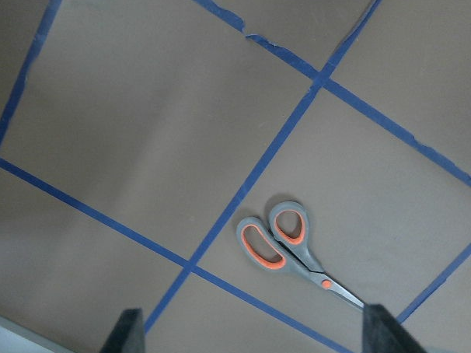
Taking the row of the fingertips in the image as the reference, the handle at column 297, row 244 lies above it.
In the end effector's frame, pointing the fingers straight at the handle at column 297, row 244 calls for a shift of 6 cm to the right and 3 cm down.
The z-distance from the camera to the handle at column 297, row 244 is 38 cm.
